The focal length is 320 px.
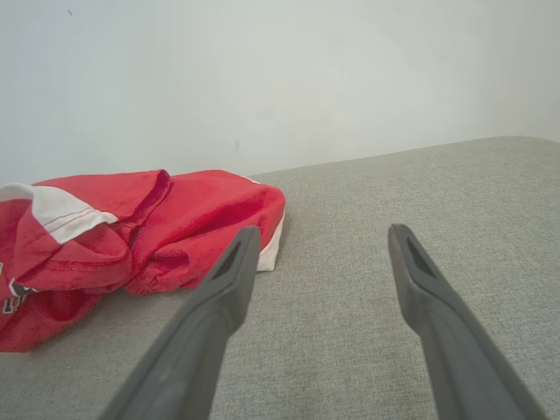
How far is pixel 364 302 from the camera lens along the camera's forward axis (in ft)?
0.674

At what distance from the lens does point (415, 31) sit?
491 mm

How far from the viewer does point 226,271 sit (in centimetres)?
9.4

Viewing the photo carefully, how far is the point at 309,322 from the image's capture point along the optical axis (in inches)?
8.02

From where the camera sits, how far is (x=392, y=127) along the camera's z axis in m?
0.562

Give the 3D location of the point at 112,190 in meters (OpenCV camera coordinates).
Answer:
(-0.130, -0.015, 0.278)

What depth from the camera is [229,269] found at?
9.4cm

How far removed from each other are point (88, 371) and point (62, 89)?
538 millimetres

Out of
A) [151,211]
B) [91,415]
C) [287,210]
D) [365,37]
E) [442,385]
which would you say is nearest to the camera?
[442,385]

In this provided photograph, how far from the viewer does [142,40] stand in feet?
1.790

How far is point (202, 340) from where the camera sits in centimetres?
7.3

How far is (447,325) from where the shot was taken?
6.6 centimetres

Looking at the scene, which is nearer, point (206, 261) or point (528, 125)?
point (206, 261)

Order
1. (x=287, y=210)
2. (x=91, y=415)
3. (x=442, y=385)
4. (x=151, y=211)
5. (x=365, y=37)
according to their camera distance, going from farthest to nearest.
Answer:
(x=365, y=37)
(x=287, y=210)
(x=151, y=211)
(x=91, y=415)
(x=442, y=385)

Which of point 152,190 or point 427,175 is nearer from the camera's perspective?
point 152,190

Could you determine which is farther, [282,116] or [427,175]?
[282,116]

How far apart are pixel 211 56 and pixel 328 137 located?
23.0 centimetres

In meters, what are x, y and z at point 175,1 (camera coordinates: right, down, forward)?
(-0.153, -0.311, 0.515)

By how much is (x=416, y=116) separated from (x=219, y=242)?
1.526ft

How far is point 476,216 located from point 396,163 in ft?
0.505

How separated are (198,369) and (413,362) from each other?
5.58 inches

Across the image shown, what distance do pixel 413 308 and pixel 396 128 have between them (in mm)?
544

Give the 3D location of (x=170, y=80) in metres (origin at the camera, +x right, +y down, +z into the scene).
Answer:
(-0.176, -0.212, 0.569)
